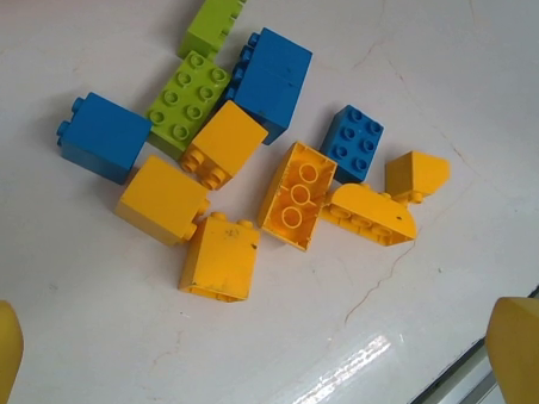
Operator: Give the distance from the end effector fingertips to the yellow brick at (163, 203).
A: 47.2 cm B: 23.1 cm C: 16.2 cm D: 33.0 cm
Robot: C: 16.2 cm
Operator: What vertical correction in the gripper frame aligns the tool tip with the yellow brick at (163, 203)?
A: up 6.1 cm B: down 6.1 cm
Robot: B: down 6.1 cm
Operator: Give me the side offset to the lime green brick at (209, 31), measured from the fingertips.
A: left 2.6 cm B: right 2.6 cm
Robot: A: left 2.6 cm
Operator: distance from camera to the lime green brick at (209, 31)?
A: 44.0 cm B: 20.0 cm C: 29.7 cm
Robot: C: 29.7 cm
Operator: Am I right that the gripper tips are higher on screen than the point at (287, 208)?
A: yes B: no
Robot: B: no
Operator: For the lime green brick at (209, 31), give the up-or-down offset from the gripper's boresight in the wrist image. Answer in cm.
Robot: Up 1.1 cm
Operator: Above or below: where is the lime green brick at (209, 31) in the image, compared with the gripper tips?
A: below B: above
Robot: B: above
